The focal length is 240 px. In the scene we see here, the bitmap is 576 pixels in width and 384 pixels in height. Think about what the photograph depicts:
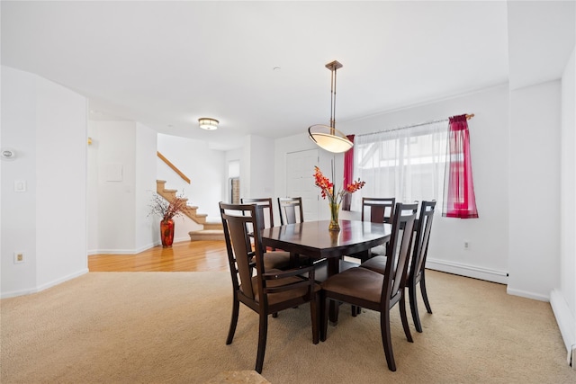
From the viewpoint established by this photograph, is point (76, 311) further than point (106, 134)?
No

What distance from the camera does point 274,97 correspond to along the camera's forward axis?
11.3 ft

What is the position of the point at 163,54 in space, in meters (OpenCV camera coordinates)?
(-1.21, -1.33, 2.36)

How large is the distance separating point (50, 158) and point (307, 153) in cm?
410

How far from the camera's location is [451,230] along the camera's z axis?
3436mm

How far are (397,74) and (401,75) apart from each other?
0.28 ft

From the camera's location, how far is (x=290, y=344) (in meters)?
1.77

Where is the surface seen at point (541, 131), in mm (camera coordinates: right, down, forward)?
(2632, -626, 2533)

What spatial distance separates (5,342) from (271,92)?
3402 millimetres

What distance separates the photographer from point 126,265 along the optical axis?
374cm

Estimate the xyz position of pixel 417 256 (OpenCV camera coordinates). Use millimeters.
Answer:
(996, 500, 1881)

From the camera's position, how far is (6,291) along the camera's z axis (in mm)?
2605

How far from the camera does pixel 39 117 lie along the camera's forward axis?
9.21ft

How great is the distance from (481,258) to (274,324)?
288cm

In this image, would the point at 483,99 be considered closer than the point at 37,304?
No

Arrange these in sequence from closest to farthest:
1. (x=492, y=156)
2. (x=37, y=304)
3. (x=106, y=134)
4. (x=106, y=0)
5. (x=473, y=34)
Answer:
(x=106, y=0) → (x=473, y=34) → (x=37, y=304) → (x=492, y=156) → (x=106, y=134)

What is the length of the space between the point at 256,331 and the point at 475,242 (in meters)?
3.06

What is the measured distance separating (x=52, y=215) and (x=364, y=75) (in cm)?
407

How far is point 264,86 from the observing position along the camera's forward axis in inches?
121

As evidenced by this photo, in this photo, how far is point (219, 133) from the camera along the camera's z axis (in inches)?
216

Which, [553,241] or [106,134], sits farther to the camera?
[106,134]

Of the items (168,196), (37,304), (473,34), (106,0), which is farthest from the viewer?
(168,196)

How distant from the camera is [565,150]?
87.0 inches
